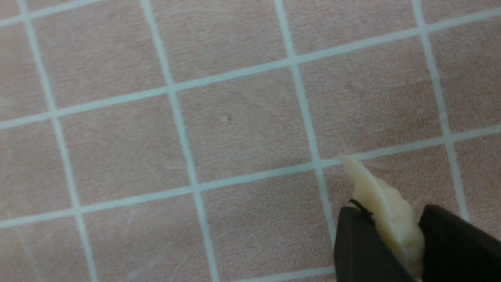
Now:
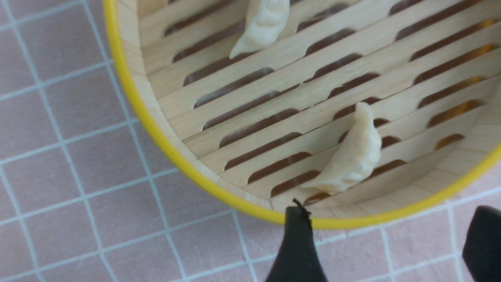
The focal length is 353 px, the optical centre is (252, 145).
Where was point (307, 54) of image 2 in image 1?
out of view
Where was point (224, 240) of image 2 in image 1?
out of view
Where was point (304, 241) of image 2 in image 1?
on the gripper
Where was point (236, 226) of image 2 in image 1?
out of view
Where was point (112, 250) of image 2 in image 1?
out of view
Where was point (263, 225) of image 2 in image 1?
out of view
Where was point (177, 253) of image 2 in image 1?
out of view
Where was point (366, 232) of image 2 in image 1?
out of view
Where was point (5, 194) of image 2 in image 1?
out of view
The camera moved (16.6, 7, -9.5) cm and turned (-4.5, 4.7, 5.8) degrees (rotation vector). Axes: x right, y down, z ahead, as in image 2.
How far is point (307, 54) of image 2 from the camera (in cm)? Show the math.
Match in image 1: out of view, so can't triangulate
Estimated depth ≈ 21.1 cm
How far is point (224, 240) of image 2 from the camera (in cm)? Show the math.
Match in image 1: out of view, so can't triangulate
Estimated depth ≈ 25.2 cm
